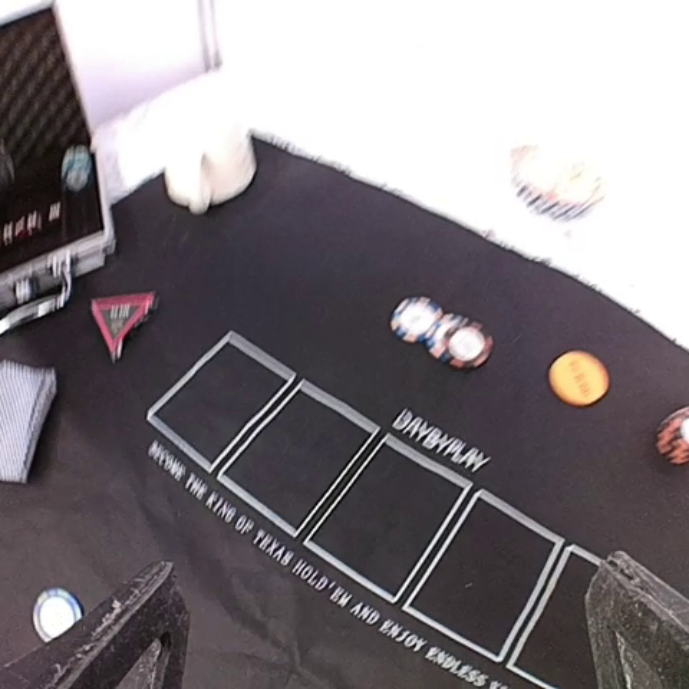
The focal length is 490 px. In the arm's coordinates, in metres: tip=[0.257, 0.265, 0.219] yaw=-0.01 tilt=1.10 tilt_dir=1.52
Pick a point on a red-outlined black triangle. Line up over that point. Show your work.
Red-outlined black triangle: at (118, 315)
Spot straight below the gripper: (366, 640)
Error right in the image ≈ -0.216 m
Error up in the image ≈ 0.242 m
Image right, in the arm's axes = (cos(yaw), sin(yaw)) = (cos(-0.01), sin(-0.01)) = (1.000, -0.010)
Image up, in the arm's axes = (-sin(yaw), cos(yaw)) = (0.010, 1.000)
Move = error right × image right + error up × image up = -0.216 × (1.000, -0.010) + 0.242 × (0.010, 1.000) = (-0.214, 0.244) m
New position = tip + move = (0.257, 0.265) + (-0.214, 0.244) = (0.043, 0.509) m
Length of the move = √((-0.214)² + 0.244²) = 0.325 m
Lined up to begin with (within 0.02 m)? 0.325 ≥ 0.02, so no
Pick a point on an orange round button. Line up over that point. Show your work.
Orange round button: at (577, 376)
Spot straight below the gripper: (366, 640)
Error right in the image ≈ 0.177 m
Error up in the image ≈ 0.196 m
Image right, in the arm's axes = (cos(yaw), sin(yaw)) = (cos(-0.01), sin(-0.01)) = (1.000, -0.010)
Image up, in the arm's axes = (-sin(yaw), cos(yaw)) = (0.010, 1.000)
Move = error right × image right + error up × image up = 0.177 × (1.000, -0.010) + 0.196 × (0.010, 1.000) = (0.179, 0.194) m
New position = tip + move = (0.257, 0.265) + (0.179, 0.194) = (0.436, 0.459) m
Length of the move = √(0.179² + 0.194²) = 0.264 m
Lined up to begin with (within 0.02 m)? 0.264 ≥ 0.02, so no
